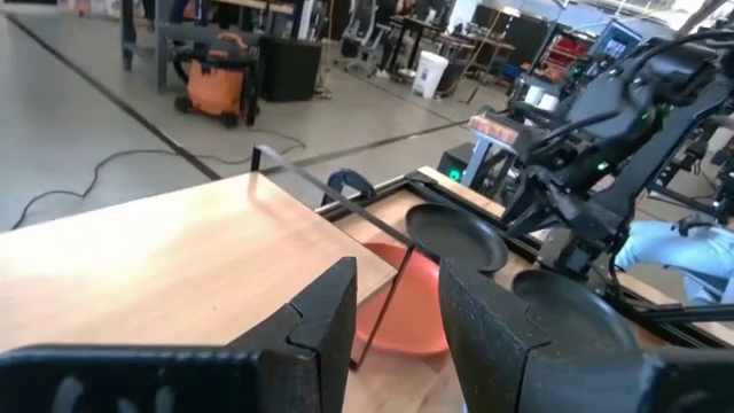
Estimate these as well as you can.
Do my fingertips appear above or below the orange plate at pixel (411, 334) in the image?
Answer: above
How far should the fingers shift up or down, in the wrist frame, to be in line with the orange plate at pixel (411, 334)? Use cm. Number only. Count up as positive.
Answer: -24.9
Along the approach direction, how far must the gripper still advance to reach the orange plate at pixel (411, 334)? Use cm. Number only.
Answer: 28.7
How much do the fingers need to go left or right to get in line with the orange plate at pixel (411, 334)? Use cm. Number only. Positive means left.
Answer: -4.1
